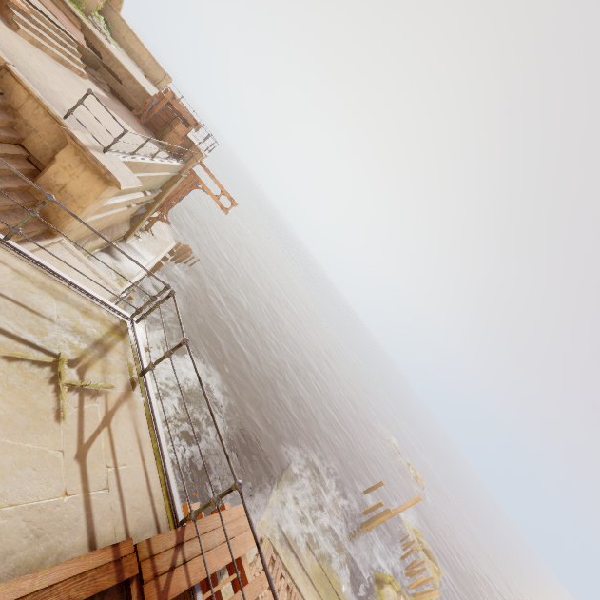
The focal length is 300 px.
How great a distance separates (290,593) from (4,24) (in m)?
22.5

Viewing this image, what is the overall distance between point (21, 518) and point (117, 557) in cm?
94

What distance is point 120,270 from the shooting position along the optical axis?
16090 mm

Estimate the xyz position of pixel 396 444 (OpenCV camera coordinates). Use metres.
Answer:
(21.67, 32.45, 68.60)

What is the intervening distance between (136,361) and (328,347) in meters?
70.8

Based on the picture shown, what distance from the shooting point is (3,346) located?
3.42 m

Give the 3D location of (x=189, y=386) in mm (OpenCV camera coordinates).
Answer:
(-6497, 5076, 17827)

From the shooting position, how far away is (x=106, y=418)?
3.93m

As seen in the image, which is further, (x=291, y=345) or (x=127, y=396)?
(x=291, y=345)

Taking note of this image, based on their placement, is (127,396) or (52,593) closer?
(52,593)

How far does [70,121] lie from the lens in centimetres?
767

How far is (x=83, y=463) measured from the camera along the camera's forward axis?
3.35m

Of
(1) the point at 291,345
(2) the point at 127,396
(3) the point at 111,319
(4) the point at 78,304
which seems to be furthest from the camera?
(1) the point at 291,345

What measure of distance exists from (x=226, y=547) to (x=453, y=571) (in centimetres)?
5521

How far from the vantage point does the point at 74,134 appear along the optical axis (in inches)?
273

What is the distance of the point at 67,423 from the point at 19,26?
11406 mm

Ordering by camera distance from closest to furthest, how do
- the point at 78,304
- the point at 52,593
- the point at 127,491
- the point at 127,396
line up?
1. the point at 52,593
2. the point at 127,491
3. the point at 127,396
4. the point at 78,304

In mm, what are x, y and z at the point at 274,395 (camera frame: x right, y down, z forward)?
(-2493, 9065, 29027)

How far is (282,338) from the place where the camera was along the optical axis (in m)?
44.3

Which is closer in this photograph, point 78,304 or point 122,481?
point 122,481

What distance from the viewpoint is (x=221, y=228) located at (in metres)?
56.9

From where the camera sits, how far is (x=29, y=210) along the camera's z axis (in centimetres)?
417

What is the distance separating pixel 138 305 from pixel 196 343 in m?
5.07
